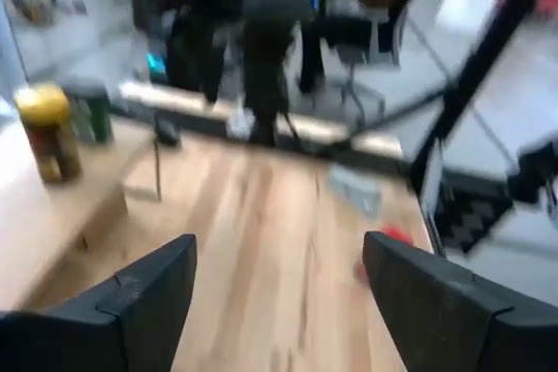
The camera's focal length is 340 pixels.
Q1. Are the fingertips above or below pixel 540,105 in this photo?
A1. In the photo, the fingertips are below pixel 540,105.

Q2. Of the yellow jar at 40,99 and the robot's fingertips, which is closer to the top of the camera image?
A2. The yellow jar at 40,99 is nearer the top of the camera image than the robot's fingertips.

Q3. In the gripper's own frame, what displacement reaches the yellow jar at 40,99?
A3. Shift 8.8 inches to the left, 1.0 inches up and 10.2 inches forward.

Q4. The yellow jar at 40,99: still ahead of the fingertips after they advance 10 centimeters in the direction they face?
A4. yep

